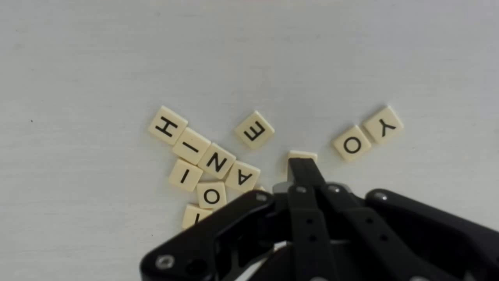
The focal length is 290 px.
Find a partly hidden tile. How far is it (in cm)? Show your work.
Pixel: (191, 145)
Endpoints: (178, 138), (203, 154)
Span in the image = √((203 - 178)² + (154 - 138)²) = 30 px
Physical span ≈ 1.8 cm
Distance = focal length × physical span / span in the image = 290 × 1.8 / 30 = 17.4 cm
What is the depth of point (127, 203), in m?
0.19
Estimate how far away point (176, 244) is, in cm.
9.3
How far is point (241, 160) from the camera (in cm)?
18.5
